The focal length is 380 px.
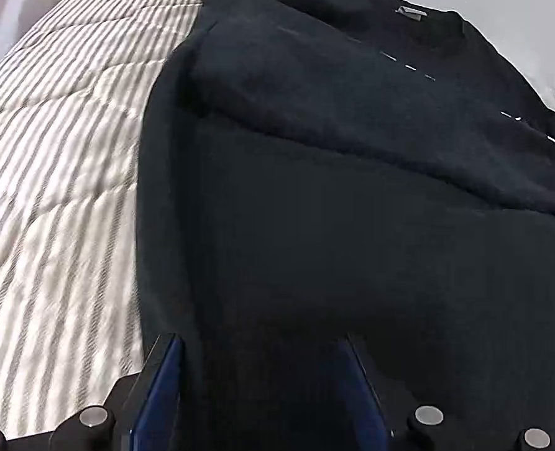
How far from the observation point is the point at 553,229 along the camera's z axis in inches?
10.45

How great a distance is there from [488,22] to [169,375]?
65.5cm

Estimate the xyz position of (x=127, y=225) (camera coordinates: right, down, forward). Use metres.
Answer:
(-0.077, -0.001, 0.188)

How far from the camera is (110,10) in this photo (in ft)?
1.160

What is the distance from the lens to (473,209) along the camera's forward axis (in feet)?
0.816

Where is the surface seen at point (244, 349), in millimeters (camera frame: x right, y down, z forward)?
(-13, 50, 152)

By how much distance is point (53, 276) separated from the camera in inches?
6.22

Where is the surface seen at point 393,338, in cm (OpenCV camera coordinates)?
(5.5, 5.3, 17.2)

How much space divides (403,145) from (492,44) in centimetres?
43.5

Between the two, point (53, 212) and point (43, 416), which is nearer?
point (43, 416)

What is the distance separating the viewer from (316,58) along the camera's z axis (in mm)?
301

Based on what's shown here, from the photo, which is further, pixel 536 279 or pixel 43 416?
pixel 536 279

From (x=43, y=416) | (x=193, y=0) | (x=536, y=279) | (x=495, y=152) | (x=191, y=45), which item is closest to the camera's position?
(x=43, y=416)

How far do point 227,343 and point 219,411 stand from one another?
0.029 metres

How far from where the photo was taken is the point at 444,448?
0.210 ft

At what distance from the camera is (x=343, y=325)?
0.558 feet

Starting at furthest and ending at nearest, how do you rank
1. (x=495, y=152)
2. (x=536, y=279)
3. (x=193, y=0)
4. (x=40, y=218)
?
(x=193, y=0), (x=495, y=152), (x=536, y=279), (x=40, y=218)

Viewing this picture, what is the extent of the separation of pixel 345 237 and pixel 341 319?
1.87 inches

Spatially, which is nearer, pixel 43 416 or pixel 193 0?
pixel 43 416

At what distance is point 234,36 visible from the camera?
11.11 inches

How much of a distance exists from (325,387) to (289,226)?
8.3 cm

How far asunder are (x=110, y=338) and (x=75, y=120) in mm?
157

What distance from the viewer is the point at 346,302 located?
17.8cm
